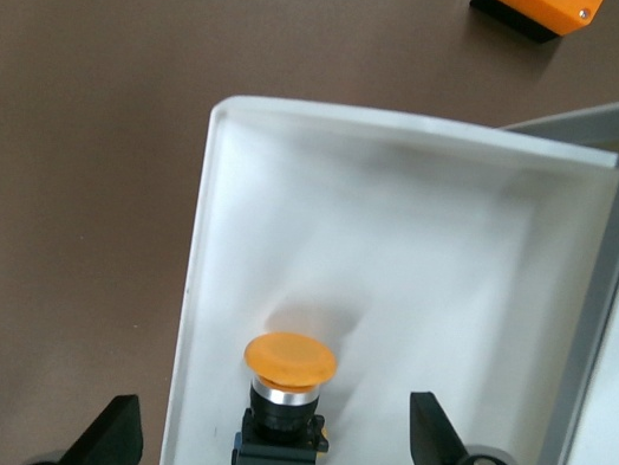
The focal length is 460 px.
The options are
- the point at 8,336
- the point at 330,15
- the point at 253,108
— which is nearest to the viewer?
the point at 253,108

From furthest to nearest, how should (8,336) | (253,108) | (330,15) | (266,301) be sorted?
(8,336) > (330,15) > (266,301) > (253,108)

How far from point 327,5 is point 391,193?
0.262 metres

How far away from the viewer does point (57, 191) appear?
15.73 inches

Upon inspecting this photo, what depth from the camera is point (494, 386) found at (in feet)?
0.693

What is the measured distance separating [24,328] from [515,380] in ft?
1.369

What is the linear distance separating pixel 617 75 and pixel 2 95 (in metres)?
0.541

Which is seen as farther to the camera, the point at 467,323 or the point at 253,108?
the point at 467,323

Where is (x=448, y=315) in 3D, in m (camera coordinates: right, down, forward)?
(0.064, 0.038, 0.210)

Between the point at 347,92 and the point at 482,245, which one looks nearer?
the point at 482,245

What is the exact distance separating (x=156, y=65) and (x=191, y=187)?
0.108 m

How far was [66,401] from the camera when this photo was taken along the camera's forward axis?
432 millimetres

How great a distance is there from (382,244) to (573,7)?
27.6 cm

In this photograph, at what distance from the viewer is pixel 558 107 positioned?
41.3cm

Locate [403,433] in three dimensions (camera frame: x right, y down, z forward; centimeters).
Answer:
(4.5, 9.7, 22.0)

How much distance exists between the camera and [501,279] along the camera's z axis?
207mm

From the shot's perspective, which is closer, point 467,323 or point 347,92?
point 467,323

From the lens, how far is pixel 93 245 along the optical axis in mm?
409

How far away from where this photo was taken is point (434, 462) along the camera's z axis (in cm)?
12.0

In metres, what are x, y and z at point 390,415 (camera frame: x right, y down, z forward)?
(0.039, 0.088, 0.218)

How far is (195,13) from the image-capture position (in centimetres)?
38.5

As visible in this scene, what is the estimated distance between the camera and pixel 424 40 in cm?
39.8

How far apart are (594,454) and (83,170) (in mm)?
405
